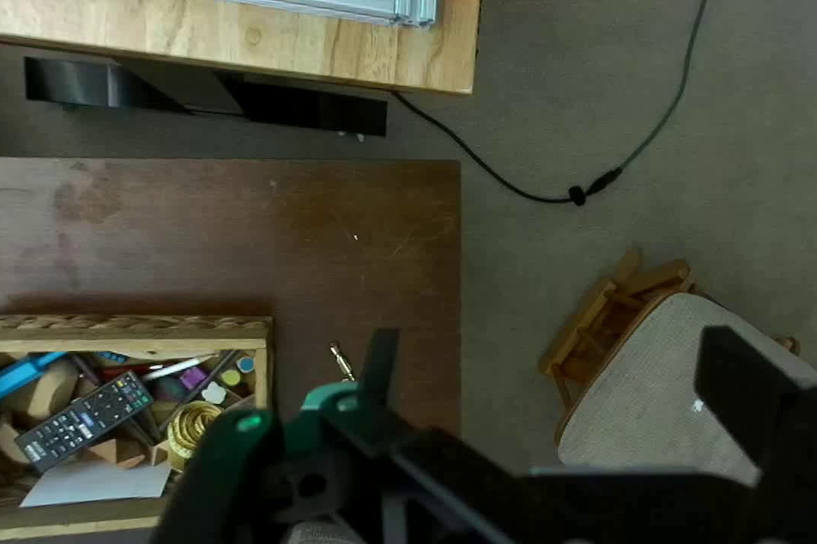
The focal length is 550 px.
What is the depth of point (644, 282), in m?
1.31
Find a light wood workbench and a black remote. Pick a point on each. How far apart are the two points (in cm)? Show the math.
Light wood workbench: at (299, 46), depth ~ 45.0 cm
Black remote: at (85, 419), depth ~ 62.2 cm
Offset in the image plane ~ 45.0 cm
Depth offset = 62.2 - 45.0 = 17.2 cm
Distance = sqrt(offset in the image plane**2 + depth offset**2) = sqrt(45.0**2 + 17.2**2) = 48.2 cm
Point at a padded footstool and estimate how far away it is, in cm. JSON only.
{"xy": [641, 384], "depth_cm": 102.9}
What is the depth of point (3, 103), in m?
1.10
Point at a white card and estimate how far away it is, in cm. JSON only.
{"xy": [100, 483], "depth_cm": 61.4}
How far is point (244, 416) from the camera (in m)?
0.11
